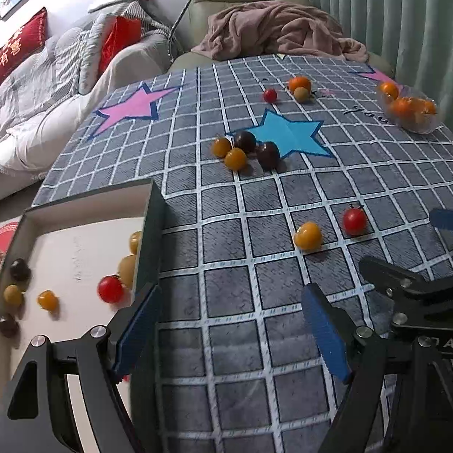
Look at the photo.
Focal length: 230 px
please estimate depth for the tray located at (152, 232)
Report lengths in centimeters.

~17.7 cm.

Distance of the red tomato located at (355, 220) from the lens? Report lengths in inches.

~6.5 in.

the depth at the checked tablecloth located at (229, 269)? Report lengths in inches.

~6.8 in.

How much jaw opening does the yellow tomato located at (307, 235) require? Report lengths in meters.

~0.023 m.

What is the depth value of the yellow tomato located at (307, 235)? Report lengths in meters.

~0.163 m.

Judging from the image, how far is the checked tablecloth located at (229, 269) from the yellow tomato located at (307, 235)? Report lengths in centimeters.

~6.4 cm.

